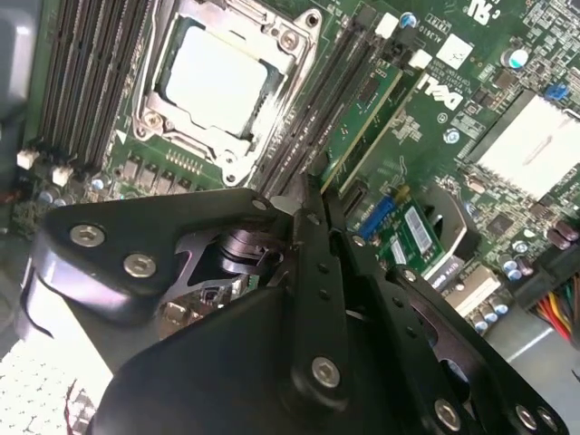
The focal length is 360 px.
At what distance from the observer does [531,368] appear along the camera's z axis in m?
0.216

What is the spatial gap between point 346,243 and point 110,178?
161mm

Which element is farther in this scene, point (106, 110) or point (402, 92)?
point (106, 110)

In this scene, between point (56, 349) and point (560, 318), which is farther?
point (560, 318)

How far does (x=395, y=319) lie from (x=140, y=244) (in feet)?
0.206

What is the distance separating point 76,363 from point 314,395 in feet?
0.159

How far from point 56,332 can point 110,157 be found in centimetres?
15.9

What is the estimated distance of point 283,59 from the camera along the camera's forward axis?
0.174m

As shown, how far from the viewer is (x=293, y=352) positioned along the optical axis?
0.217 ft

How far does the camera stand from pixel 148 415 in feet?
0.174

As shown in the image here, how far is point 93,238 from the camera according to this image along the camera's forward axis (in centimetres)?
7.4

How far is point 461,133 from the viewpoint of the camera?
190mm

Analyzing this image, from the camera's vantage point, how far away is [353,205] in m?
0.211

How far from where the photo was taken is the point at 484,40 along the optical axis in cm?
16.7

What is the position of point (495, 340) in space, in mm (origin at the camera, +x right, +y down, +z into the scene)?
(143, 87, 246)

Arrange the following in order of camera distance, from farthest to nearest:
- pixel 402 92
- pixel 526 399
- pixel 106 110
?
1. pixel 106 110
2. pixel 402 92
3. pixel 526 399

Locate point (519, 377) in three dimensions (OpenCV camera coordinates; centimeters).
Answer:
(6.1, 4.3, 9.3)

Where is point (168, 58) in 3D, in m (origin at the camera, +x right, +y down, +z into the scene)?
(-0.060, -0.077, 0.176)

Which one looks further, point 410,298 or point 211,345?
point 410,298

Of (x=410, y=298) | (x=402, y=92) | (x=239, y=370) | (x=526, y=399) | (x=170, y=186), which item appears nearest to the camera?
(x=239, y=370)

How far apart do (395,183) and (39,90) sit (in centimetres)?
20.4

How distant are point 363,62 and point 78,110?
0.156 m

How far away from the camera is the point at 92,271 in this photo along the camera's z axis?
0.068 m
